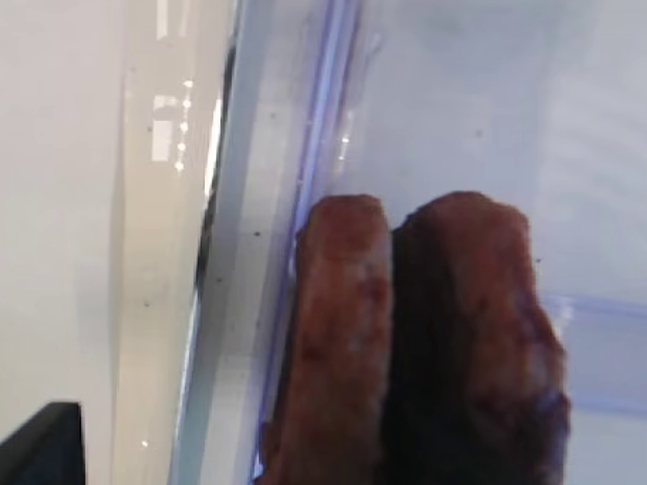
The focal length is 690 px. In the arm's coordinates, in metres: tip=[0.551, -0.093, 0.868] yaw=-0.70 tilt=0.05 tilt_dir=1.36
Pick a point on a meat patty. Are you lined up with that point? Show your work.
Meat patty: pixel (319, 444)
Where the gripper would land: (243, 299)
Offset right in the picture ≈ 0.013 m
Offset up in the picture ≈ 0.007 m (as if seen from straight overhead; perspective puts the point's pixel below the landing spot)
Picture right, in the arm's axes = (cos(yaw), sin(yaw)) = (cos(-0.70), sin(-0.70)) = (0.765, -0.644)
Picture up, in the arm's axes = (-sin(yaw), cos(yaw)) = (0.644, 0.765)
Move = offset right × picture right + offset up × picture up = 0.013 × (0.765, -0.644) + 0.007 × (0.644, 0.765) = (0.014, -0.003) m
Target = tip + move = (0.551, -0.093) + (0.014, -0.003) = (0.565, -0.096) m
Distance to move = √(0.014² + (-0.003)²) = 0.014 m
Lined up (within 0.02 m)? 0.014 < 0.02, so yes
